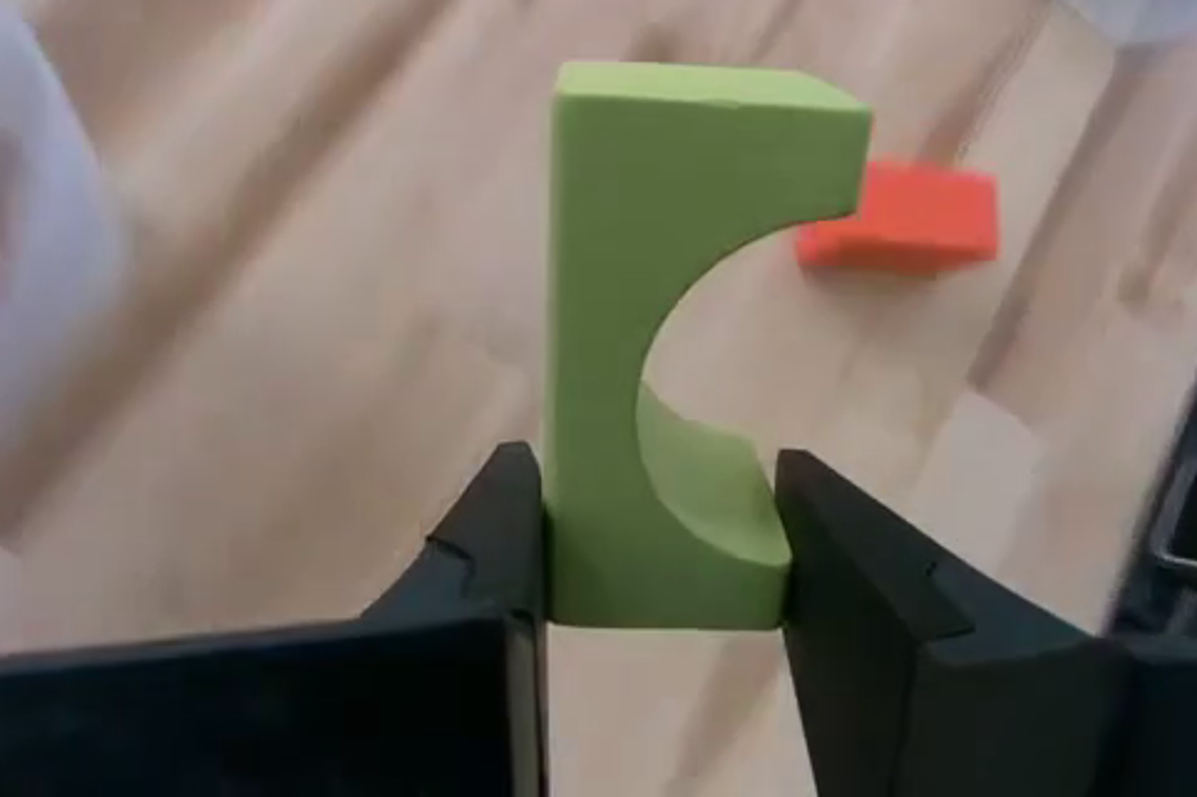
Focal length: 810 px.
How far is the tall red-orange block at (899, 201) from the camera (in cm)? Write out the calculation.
True size: about 3.6 cm
Endpoints: (894, 270), (902, 163)
Size in the image = sqrt((902 - 894)^2 + (270 - 163)^2) = 107 px
Depth = focal length * true size / size in the image = 810 * 3.6 / 107 = 27.3 cm
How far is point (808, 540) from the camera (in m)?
0.091
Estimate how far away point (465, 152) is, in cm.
25.5
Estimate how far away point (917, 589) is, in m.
0.070
